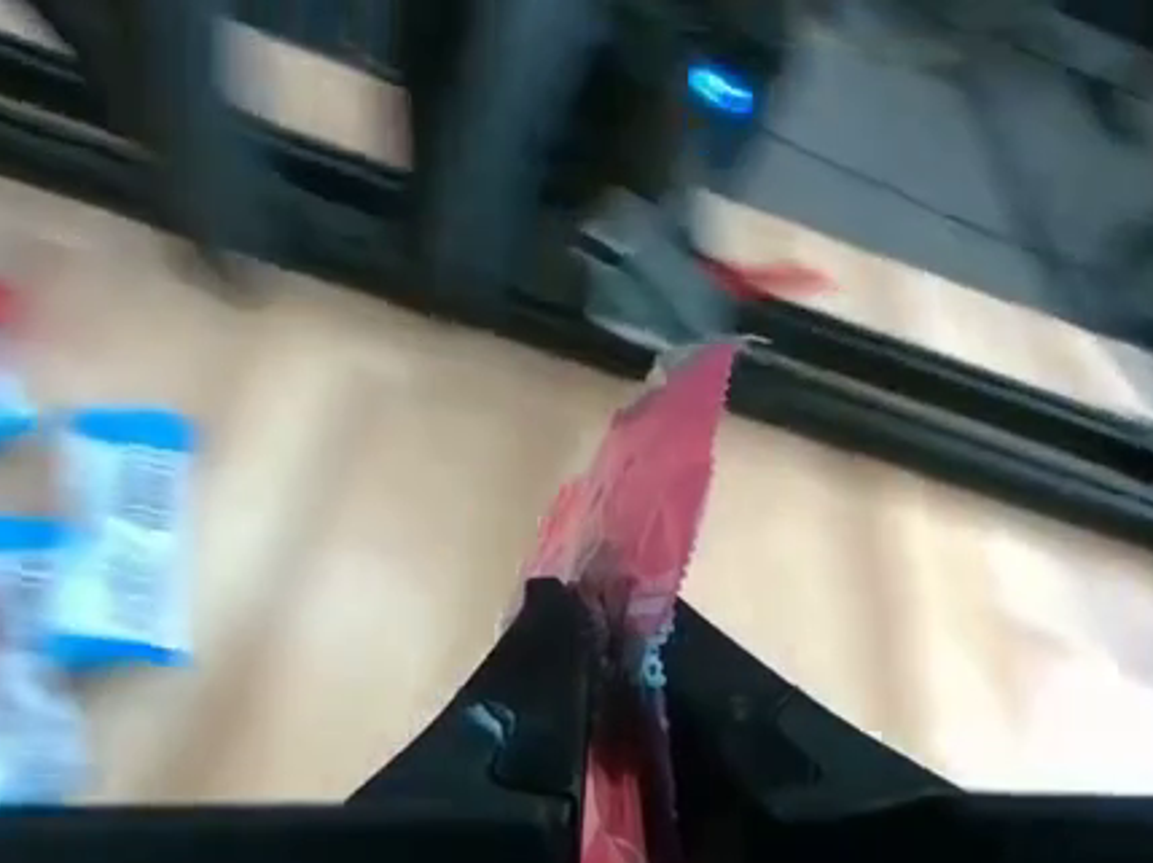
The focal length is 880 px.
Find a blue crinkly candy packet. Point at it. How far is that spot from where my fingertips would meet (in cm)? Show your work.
Where the fingertips would meet: at (617, 629), depth ≈ 10.9 cm
Blue crinkly candy packet: at (122, 603), depth ≈ 24.1 cm
Forward = object depth - fingertip depth = 24.1 - 10.9 = 13.2 cm
Right of the fingertips ≈ -12.4 cm
Down from the fingertips ≈ 1.6 cm
Total distance = √(forward² + right² + down²) = √(13.2² + (-12.4)² + 1.6²) = 18.2 cm
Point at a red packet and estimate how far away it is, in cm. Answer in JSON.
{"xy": [619, 533], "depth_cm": 10.0}
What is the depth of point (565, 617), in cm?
9.3
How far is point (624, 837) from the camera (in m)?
0.092
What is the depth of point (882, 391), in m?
0.399
